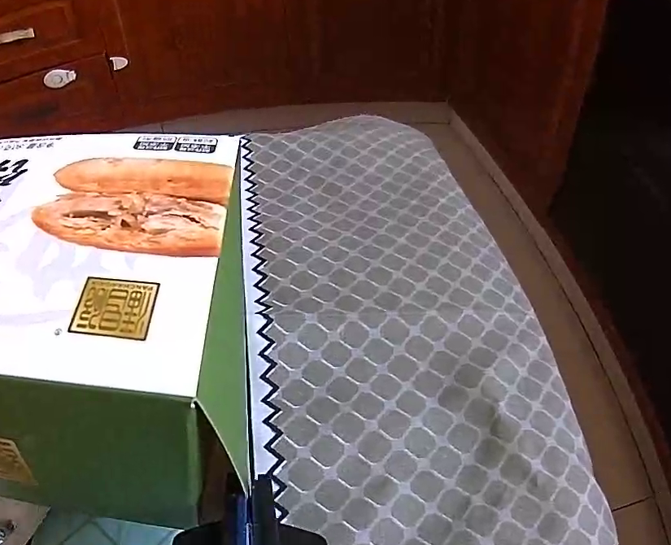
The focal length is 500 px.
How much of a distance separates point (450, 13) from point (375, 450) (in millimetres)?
1175

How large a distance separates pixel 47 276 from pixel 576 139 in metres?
0.88

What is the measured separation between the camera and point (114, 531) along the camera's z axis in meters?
0.14

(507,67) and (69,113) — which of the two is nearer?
(507,67)

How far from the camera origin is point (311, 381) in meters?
0.19

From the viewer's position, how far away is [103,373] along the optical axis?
77 mm

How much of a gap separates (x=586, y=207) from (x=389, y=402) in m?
0.76

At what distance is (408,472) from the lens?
0.17 metres

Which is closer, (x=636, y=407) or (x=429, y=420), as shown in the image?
(x=429, y=420)

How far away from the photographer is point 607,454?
0.69 meters

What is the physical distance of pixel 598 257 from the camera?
30.76 inches

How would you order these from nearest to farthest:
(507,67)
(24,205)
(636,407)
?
(24,205) < (636,407) < (507,67)

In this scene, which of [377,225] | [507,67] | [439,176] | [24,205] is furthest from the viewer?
[507,67]

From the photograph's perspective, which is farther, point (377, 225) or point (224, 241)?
point (377, 225)

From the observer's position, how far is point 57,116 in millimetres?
1062

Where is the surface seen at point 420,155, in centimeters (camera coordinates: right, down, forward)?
(5.6, -7.6, 31.7)

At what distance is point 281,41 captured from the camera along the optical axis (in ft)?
3.58

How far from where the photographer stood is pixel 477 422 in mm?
179

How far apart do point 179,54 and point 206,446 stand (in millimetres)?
1152

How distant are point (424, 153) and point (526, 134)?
0.74 metres

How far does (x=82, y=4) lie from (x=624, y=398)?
130.0 cm

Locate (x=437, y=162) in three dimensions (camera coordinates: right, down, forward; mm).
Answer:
(67, -72, 316)

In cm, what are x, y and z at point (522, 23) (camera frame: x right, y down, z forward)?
(38.1, -49.9, 85.1)
